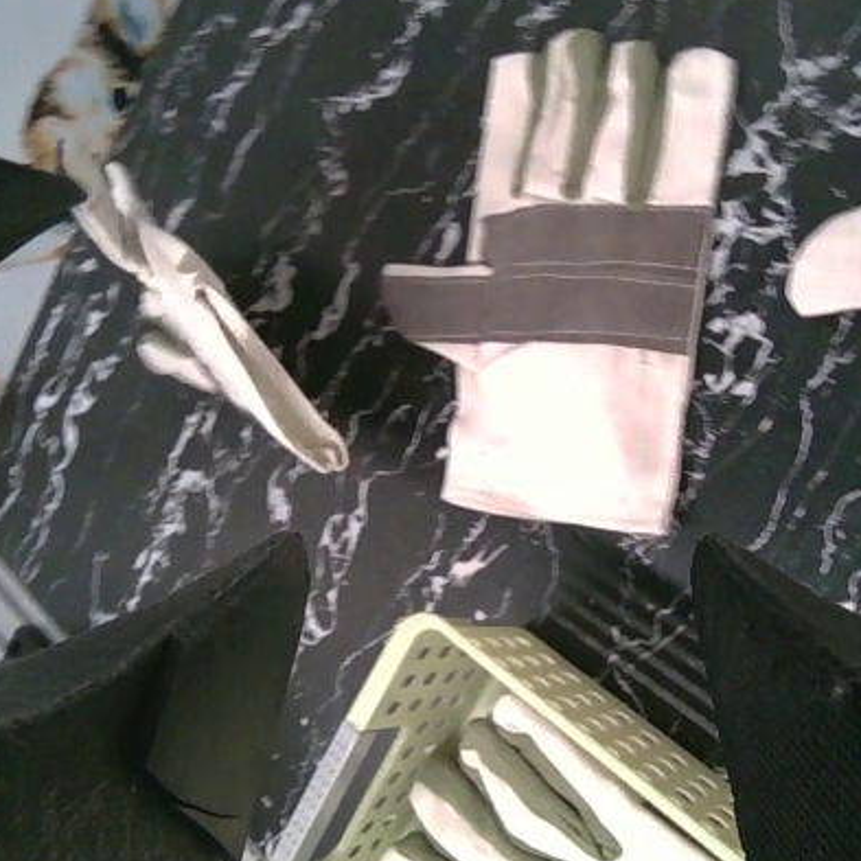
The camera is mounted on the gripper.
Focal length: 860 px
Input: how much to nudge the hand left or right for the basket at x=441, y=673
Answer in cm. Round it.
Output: Left: 3 cm.
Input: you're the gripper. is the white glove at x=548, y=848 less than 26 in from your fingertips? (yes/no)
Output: Yes.
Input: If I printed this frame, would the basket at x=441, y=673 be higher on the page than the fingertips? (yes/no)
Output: No.
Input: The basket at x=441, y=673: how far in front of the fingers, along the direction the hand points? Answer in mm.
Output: 93 mm.
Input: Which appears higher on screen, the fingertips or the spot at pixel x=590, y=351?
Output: The spot at pixel x=590, y=351.
